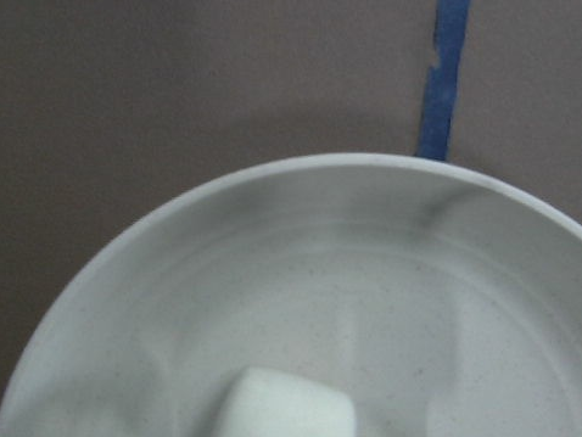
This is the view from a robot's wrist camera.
<question>Work out how far the round cream plate at (264, 194) is from the camera's viewpoint. No need to be exact.</question>
<answer>0.16m</answer>
<question>In this picture, how far from the camera is the surface at (195, 37)? No need to be exact.</question>
<answer>0.17m</answer>
<question>depth of the surface at (380, 313)
No need to be exact.</question>
<answer>0.17m</answer>
<question>The surface at (301, 90) is how far from the camera? No need to be exact.</question>
<answer>0.17m</answer>
<question>Estimate the distance that separates the surface at (386, 189) and the surface at (308, 205). No need to be exact.</question>
<answer>0.02m</answer>
<question>Estimate the distance between the camera and the surface at (386, 189). No need to be exact.</question>
<answer>0.16m</answer>
